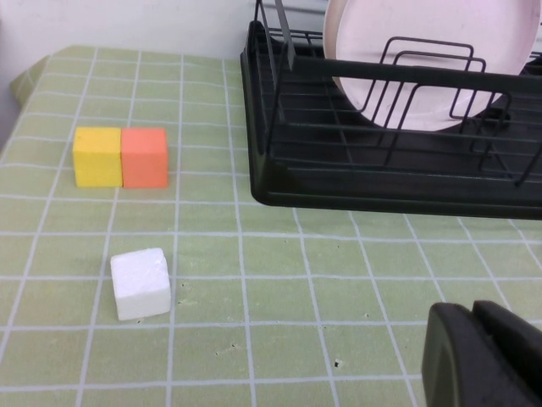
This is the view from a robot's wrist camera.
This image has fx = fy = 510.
> If I drew a straight line from the rack seen at (373,181) to the point at (119,336), how long would it be, in centimetres?
~23.4 cm
> Tell me if the rack seen at (373,181) is nearer to the camera than 30 cm. Write 1 for yes and 0 for no.
0
> Which is closer to the camera if you compare the point at (73,122) and the point at (211,255)?
the point at (211,255)
> Tell me the distance from the viewpoint to the point at (119,336). Use centimetres.
~31.8 cm
